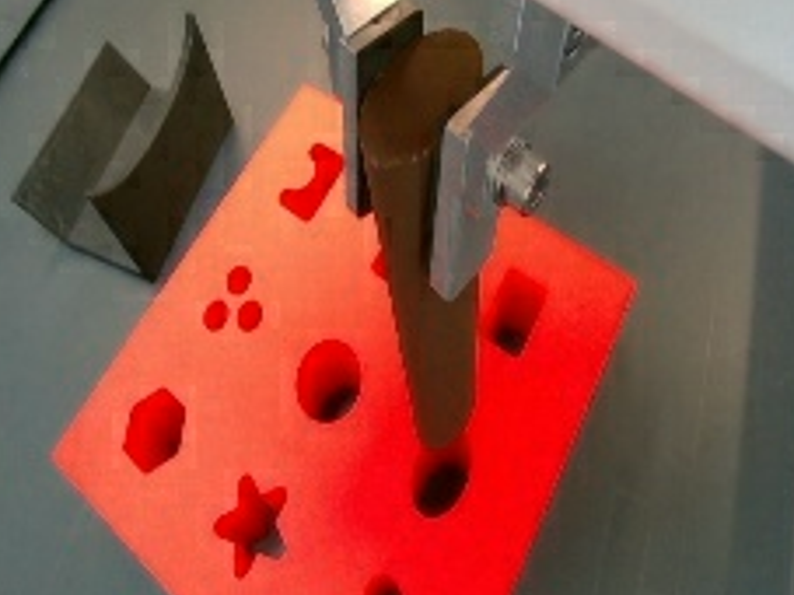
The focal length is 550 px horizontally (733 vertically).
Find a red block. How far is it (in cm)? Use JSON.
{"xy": [281, 488], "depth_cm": 27.4}
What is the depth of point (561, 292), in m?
0.29
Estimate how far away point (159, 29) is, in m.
0.48
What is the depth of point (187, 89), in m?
0.37
